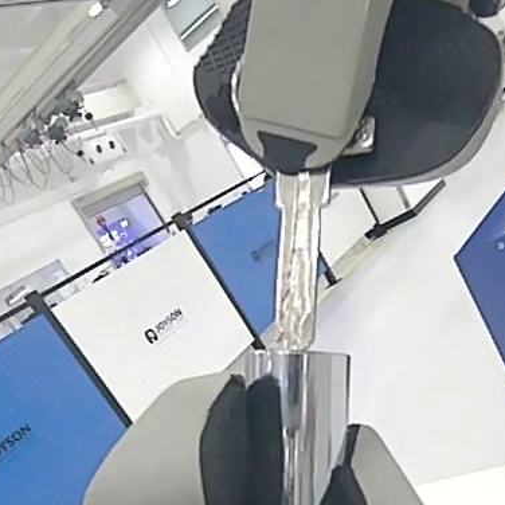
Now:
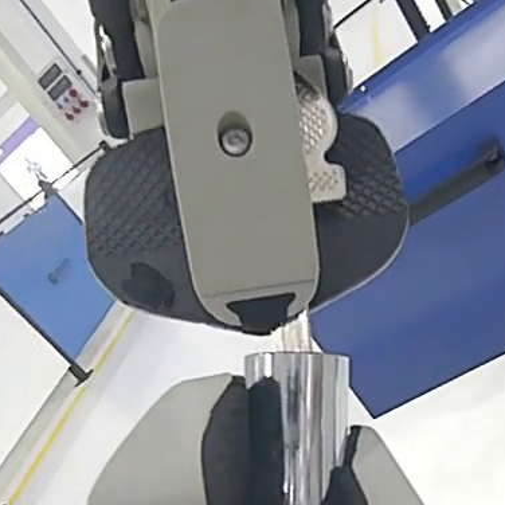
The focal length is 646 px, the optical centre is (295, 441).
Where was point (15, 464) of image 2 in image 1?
hidden
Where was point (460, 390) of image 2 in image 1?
out of view
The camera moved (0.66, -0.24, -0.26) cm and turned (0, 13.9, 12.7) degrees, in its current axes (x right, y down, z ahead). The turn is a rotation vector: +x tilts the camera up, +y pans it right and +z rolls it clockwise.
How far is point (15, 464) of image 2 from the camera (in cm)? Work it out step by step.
In image 1: hidden, so can't triangulate
Estimated depth ≈ 385.8 cm
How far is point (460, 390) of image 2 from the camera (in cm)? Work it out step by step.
In image 1: out of view, so can't triangulate
Estimated depth ≈ 65.7 cm
